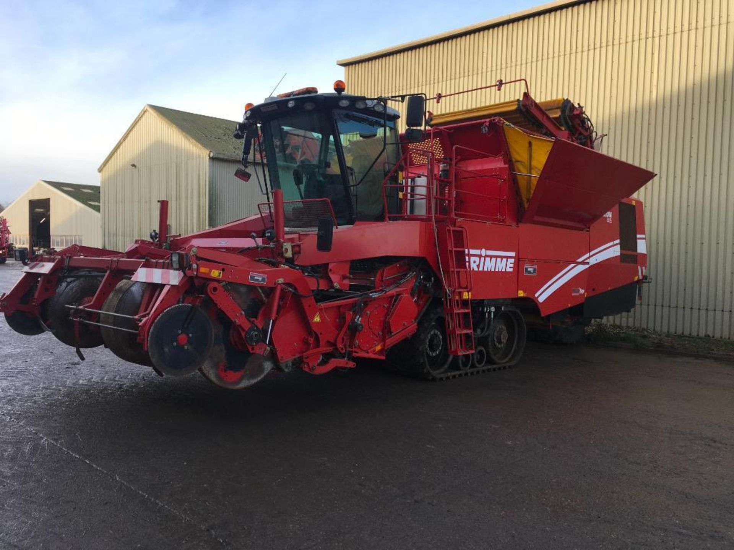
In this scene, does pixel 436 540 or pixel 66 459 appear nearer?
pixel 436 540

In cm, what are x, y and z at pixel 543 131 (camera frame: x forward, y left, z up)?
(755, -227, 185)

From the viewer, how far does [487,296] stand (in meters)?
6.65

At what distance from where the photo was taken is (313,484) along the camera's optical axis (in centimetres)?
370

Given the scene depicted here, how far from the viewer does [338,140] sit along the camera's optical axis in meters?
5.93

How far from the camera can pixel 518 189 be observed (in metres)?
6.98

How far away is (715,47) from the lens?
385 inches

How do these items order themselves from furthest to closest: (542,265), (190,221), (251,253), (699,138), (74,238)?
(74,238)
(190,221)
(699,138)
(542,265)
(251,253)

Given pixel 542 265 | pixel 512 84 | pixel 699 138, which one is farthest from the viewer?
pixel 512 84

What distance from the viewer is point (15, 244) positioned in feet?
130

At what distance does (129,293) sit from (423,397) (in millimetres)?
2964

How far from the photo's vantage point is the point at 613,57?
35.7ft

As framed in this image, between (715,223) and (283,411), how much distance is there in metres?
8.39

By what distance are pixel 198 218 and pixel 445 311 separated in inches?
603

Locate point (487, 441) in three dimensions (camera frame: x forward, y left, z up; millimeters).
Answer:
(4629, -951, -1309)

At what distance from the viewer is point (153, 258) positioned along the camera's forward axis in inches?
215

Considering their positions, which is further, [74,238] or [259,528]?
[74,238]

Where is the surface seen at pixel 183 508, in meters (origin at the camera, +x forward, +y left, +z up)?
(3.30, 1.03, -1.31)

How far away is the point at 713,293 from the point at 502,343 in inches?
190

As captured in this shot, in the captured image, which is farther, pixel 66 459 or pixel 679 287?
pixel 679 287

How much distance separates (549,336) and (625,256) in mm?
1707

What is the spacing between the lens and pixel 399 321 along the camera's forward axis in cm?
584

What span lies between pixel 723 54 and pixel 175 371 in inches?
397
